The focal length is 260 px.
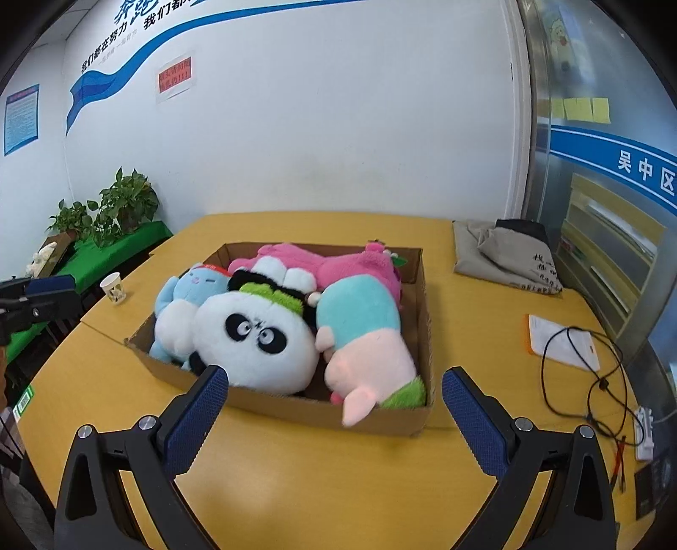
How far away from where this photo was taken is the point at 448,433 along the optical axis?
0.27 m

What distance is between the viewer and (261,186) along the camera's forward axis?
3.163ft

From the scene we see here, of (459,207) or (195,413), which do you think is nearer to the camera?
(195,413)

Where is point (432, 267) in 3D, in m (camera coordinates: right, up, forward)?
(0.237, 0.061, 0.595)

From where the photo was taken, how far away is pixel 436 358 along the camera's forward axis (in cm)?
37.7

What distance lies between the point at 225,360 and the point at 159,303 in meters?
0.22

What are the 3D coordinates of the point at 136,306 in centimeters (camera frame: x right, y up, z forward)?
(-50.6, -3.5, 52.5)

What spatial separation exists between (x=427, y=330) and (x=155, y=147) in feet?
4.64

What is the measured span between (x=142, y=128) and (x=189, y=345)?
1.33m

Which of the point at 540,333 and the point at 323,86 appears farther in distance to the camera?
the point at 323,86

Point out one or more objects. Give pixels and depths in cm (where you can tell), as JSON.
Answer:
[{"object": "teal-and-pink plush", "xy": [364, 334], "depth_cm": 27.1}, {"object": "box", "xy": [381, 416], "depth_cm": 24.5}, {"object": "panda", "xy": [254, 339], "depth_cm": 27.2}, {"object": "black cable", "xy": [592, 359]}]

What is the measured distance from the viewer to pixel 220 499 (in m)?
0.21

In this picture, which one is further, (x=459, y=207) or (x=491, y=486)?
(x=459, y=207)

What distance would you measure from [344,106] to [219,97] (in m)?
0.52

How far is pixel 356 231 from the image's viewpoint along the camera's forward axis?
31.07 inches

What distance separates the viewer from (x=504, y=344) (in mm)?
379

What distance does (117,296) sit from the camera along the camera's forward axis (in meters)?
0.53

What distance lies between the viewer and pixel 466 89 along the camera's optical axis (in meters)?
0.58
